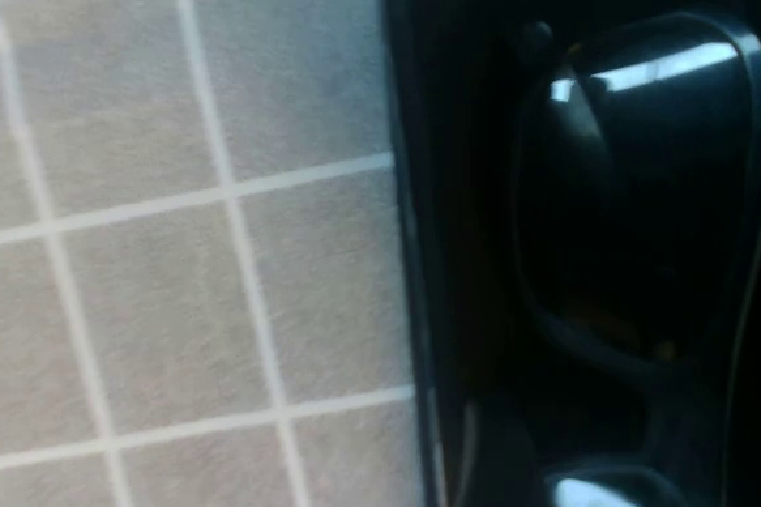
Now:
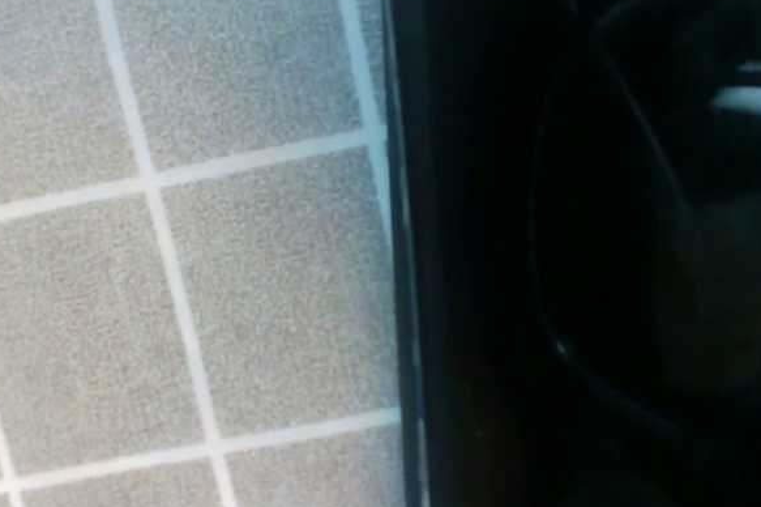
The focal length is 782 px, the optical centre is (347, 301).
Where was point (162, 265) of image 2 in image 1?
[238, 261]
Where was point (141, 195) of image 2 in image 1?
[222, 202]
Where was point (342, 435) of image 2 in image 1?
[388, 403]
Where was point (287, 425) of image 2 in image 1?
[342, 395]
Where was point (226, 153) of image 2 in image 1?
[293, 168]
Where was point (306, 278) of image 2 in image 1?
[358, 272]
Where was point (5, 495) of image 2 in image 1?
[104, 453]
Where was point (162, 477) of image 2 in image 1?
[237, 438]
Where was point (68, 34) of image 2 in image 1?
[162, 69]
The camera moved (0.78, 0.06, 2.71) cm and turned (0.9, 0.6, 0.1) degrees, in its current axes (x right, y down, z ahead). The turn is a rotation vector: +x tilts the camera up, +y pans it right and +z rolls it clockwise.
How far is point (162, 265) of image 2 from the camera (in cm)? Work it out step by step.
Same point in image 1: (238, 261)
Lens distortion: small
Without the rotation = (238, 261) rotated by (-0.9, -0.6, -0.1) degrees = (230, 273)
Disparity in x = 230 - 162 = 68 px
Pixels from centre = 230 - 347 = -117 px
Depth = (focal length * move right - pixels from centre * move ahead) / disparity = (782 * 0.78 - (-117) * 2.71) / 68 = (609.96 - (-317.07)) / 68 = 927.03 / 68 = 13.6 cm
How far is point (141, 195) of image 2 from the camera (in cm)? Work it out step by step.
Same point in image 1: (222, 202)
Lens distortion: small
Without the rotation = (222, 202) rotated by (-0.9, -0.6, -0.1) degrees = (214, 215)
Disparity in x = 214 - 141 = 73 px
Pixels from centre = 214 - 347 = -133 px
Depth = (focal length * move right - pixels from centre * move ahead) / disparity = (782 * 0.78 - (-133) * 2.71) / 73 = (609.96 - (-360.43)) / 73 = 970.39 / 73 = 13.3 cm
